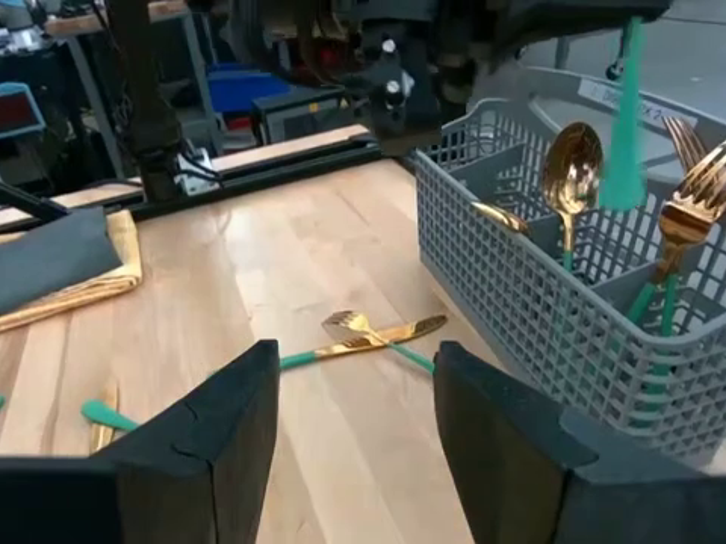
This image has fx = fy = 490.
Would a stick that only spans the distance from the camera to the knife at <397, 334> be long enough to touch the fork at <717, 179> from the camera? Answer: yes
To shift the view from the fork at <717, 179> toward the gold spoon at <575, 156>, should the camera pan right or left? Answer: left
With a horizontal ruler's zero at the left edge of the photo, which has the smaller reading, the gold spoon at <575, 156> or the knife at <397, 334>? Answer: the knife
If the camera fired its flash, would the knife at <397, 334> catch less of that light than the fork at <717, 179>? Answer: yes
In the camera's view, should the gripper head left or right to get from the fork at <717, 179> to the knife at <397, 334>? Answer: left
